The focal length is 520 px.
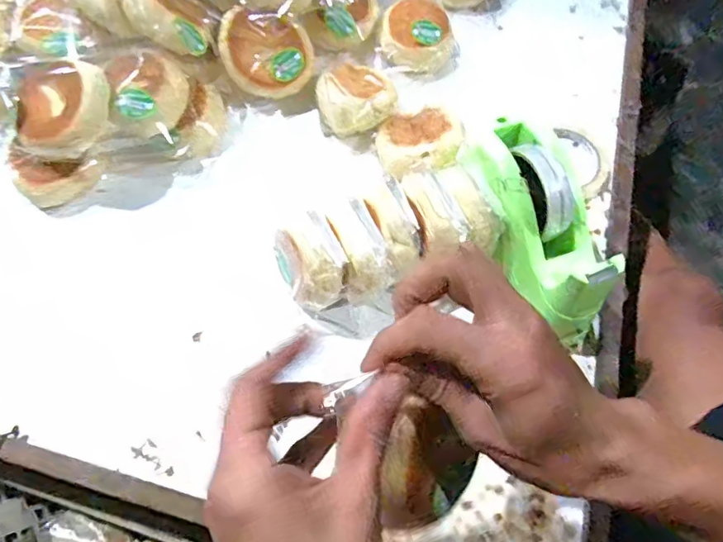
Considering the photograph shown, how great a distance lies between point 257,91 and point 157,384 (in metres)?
0.319

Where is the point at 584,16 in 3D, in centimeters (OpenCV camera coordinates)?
(29.6, -33.7, 69.5)

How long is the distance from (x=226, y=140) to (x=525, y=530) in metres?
0.466

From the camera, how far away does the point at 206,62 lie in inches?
21.71

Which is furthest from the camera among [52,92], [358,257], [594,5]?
[594,5]

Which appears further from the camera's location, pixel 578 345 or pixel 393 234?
pixel 578 345

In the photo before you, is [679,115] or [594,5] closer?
[594,5]

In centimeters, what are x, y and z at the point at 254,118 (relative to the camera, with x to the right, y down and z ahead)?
(-11.9, -17.1, 58.9)

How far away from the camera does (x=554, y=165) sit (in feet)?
1.414

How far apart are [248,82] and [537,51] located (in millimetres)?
370

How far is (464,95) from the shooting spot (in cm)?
62.4

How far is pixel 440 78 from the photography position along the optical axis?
623mm

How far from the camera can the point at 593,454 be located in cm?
23.2

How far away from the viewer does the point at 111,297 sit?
0.542 m

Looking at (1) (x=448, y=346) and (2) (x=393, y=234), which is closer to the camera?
(1) (x=448, y=346)

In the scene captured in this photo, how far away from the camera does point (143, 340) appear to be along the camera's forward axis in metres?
0.508

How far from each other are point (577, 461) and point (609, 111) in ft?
1.682

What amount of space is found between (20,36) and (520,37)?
0.576m

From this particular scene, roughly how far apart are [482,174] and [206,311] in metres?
0.297

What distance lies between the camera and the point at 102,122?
479 mm

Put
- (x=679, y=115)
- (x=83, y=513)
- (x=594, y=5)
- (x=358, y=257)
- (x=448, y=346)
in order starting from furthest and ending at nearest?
(x=679, y=115)
(x=594, y=5)
(x=83, y=513)
(x=358, y=257)
(x=448, y=346)

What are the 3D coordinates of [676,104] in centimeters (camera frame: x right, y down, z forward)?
(58.2, -30.8, 96.7)

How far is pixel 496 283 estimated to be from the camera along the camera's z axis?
0.779ft
